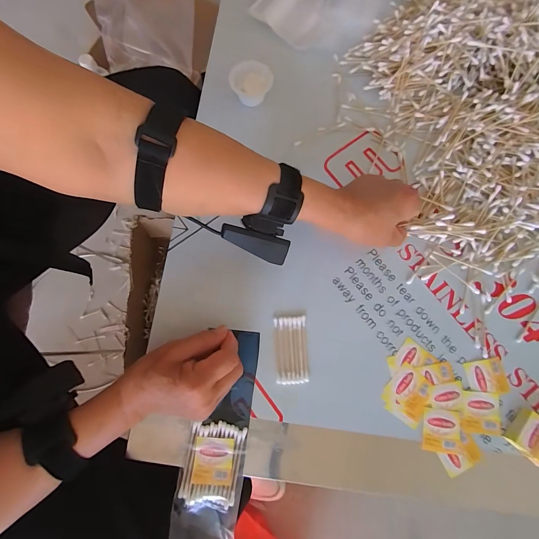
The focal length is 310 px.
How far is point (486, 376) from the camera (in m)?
0.34
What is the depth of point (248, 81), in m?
0.39
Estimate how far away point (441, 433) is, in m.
0.33
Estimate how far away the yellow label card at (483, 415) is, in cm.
33.7
